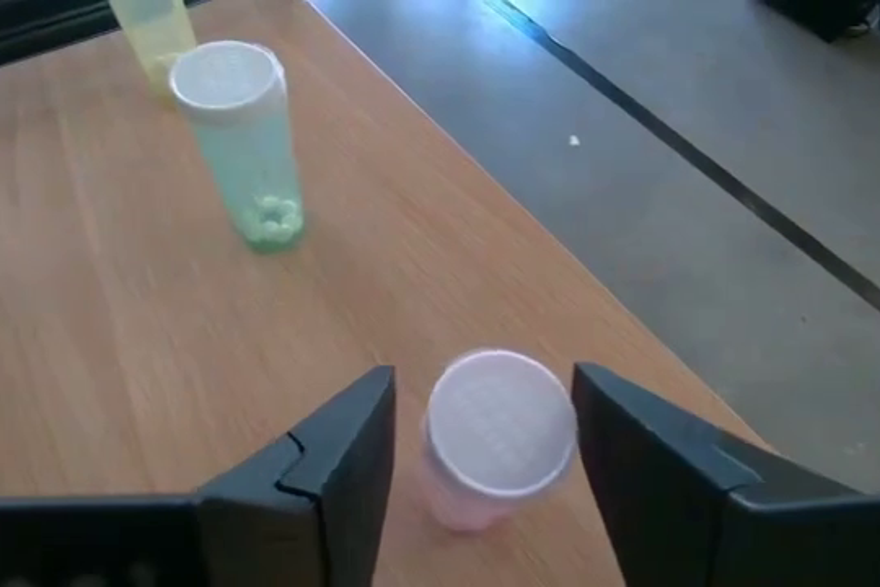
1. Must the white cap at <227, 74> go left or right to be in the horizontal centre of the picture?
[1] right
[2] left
[1]
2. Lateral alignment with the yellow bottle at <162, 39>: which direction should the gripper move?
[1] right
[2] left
[2]
